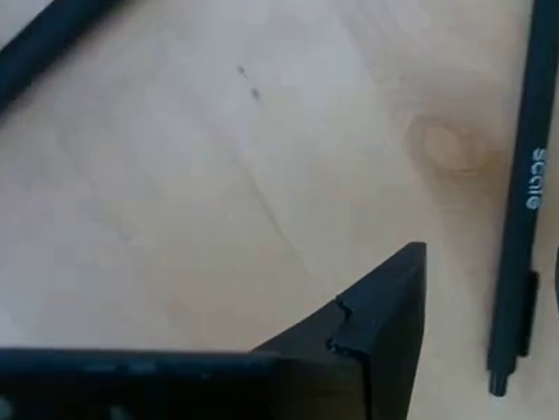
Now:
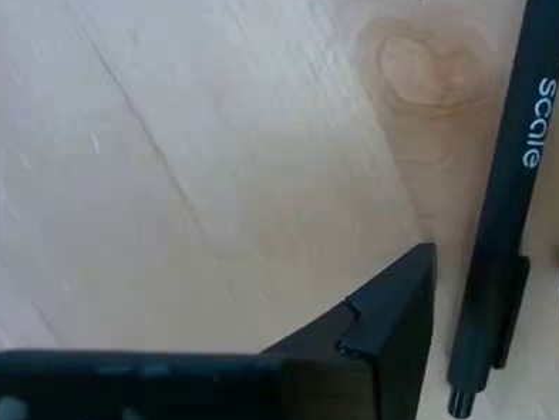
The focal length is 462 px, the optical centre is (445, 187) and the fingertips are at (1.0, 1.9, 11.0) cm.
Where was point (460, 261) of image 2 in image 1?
[489, 281]
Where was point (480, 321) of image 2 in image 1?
[507, 321]
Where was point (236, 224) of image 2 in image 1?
[332, 260]
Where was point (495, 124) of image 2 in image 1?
[506, 181]
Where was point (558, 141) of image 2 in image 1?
[551, 193]
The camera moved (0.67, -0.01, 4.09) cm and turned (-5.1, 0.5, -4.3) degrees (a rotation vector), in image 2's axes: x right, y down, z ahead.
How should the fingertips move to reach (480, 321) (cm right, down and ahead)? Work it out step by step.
Match in image 1: (507, 321)
Lens distortion: small
Corrected for the turn = (507, 321) rotated by (5.1, -0.5, 4.3) degrees = (493, 281)
Disparity in y = 281 − 321 = -40 px
Pixels from centre = 281 − 187 = 94 px
Depth = (focal length × move down − pixels from centre × move ahead) / disparity = (462 × (-0.01) − 94 × 4.09) / (-40) = (-4.62 − 384.46) / (-40) = -389.08 / (-40) = 9.7 cm
Right of the camera = (x − centre x) × depth / focal length = (480 − 445) × 9.7 / 462 = 0.7 cm
Down from the camera = (y − centre y) × depth / focal length = (321 − 187) × 9.7 / 462 = 2.8 cm
From the fingertips = (right, down, depth) − fingertips = (0.7, 2.8, 9.7) − (1.0, 1.9, 11.0) = (-0.3, 0.9, -1.3) cm
Is that point where the fingertips would close? yes
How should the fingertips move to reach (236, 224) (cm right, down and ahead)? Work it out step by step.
Match in image 1: (332, 260)
Lens distortion: small
Corrected for the turn = (332, 260) rotated by (5.1, -0.5, 4.3) degrees = (325, 210)
Disparity in x = 325 − 236 = 89 px
Pixels from centre = 325 − 445 = -120 px
Depth = (focal length × move right − pixels from centre × move ahead) / disparity = (462 × 0.67 − (-120) × 4.09) / 89 = (309.54 − (-490.8)) / 89 = 800.34 / 89 = 9.0 cm
Right of the camera = (x − centre x) × depth / focal length = (236 − 445) × 9.0 / 462 = -4.1 cm
Down from the camera = (y − centre y) × depth / focal length = (224 − 187) × 9.0 / 462 = 0.7 cm
From the fingertips = (right, down, depth) − fingertips = (-4.1, 0.7, 9.0) − (1.0, 1.9, 11.0) = (-5.1, -1.2, -2.0) cm
Is that point where the fingertips would close? no
